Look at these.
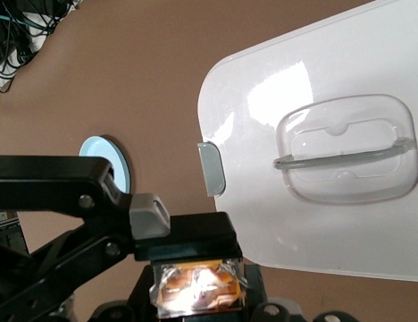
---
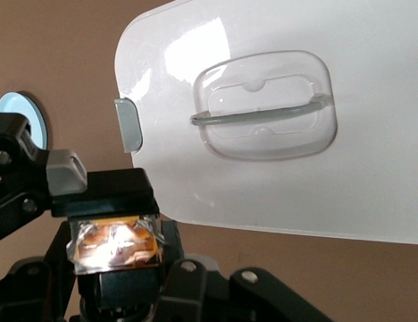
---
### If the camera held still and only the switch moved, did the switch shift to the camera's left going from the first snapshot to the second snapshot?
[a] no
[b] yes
b

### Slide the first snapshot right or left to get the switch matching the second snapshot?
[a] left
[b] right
a

